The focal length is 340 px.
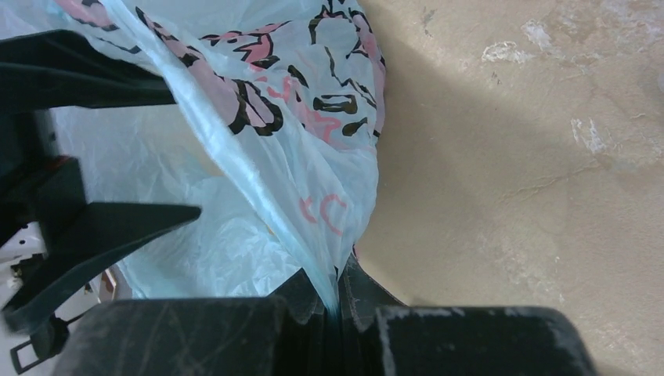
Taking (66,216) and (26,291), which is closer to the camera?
(26,291)

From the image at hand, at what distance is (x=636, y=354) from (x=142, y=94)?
1.084 ft

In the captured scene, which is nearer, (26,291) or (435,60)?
(26,291)

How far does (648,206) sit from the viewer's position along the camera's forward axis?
0.634 ft

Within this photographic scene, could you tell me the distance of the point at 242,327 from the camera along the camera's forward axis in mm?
32

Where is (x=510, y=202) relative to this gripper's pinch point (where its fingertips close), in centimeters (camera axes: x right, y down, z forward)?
(12.4, -1.9, 9.2)

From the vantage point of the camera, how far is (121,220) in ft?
0.780

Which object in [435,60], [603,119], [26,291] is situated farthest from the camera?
[435,60]

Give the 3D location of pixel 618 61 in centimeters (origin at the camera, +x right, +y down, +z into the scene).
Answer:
(16.1, -7.5, 19.2)

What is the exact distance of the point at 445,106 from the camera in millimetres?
258

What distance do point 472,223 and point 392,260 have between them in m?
0.082

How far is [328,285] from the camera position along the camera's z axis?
0.298 feet

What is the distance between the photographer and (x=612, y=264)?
0.682ft

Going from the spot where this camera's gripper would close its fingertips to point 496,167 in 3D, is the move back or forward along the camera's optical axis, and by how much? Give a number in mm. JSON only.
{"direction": "forward", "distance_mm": 94}

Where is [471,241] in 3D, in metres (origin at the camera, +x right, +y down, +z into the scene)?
(0.103, 0.038, 0.261)

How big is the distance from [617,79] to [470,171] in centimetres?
10.0

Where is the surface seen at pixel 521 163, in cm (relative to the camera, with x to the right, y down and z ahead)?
(12.6, -2.0, 23.1)

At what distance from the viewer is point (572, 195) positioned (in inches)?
8.49

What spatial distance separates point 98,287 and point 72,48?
876 millimetres

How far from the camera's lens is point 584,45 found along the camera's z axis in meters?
0.201

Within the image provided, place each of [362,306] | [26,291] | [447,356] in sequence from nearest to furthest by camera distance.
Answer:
1. [447,356]
2. [362,306]
3. [26,291]

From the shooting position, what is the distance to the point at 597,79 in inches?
7.84

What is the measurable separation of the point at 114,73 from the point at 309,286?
6.93 inches

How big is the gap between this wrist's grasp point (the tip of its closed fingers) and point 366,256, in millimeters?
184

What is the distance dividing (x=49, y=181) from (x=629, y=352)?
1.213ft

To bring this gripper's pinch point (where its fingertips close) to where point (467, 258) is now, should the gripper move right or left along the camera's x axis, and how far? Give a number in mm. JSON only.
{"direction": "right", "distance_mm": 103}
